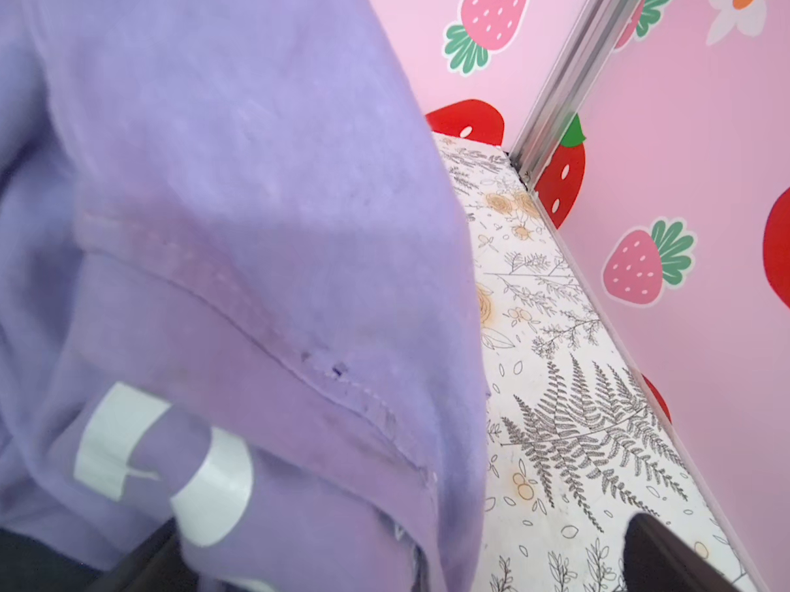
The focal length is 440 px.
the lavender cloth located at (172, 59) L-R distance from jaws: 4.0 cm left
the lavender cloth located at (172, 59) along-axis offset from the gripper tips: 2.4 cm
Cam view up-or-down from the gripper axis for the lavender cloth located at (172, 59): up
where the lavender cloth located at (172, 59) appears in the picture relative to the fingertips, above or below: above
